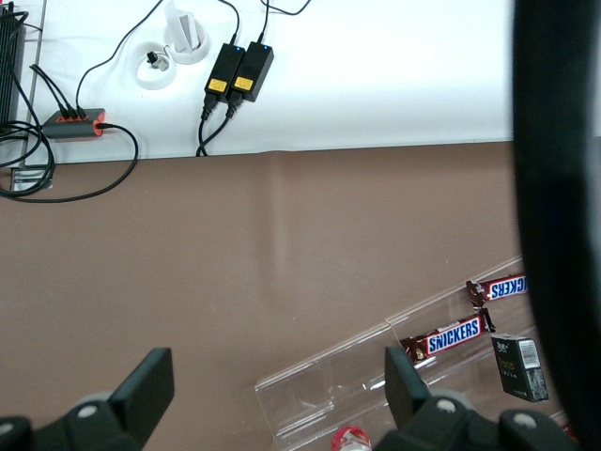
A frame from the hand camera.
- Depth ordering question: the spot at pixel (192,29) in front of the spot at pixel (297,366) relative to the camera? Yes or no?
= No.
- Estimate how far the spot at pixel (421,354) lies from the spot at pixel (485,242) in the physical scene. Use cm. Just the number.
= 21.5
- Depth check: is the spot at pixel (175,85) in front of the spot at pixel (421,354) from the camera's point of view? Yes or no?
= No.
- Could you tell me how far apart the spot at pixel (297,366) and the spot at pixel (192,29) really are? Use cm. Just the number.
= 59.8
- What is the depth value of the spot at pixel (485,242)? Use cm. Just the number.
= 60.5
